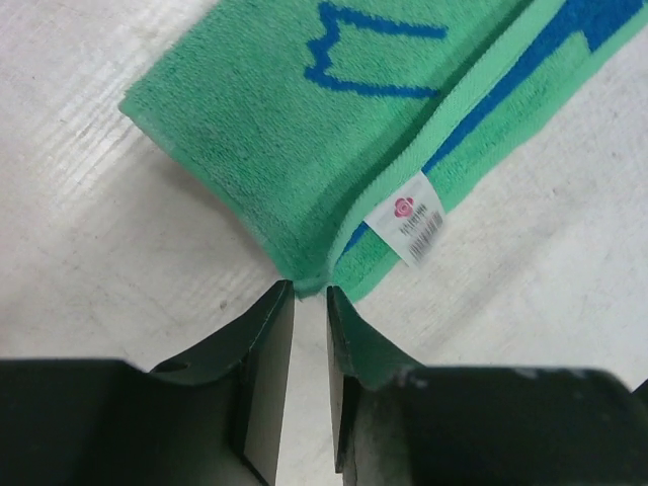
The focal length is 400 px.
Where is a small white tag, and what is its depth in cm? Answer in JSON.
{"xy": [408, 220], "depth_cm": 16.9}
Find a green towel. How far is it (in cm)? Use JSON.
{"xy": [302, 106], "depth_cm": 14.9}
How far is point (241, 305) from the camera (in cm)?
18.0
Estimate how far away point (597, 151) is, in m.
0.200
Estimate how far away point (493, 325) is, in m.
0.223
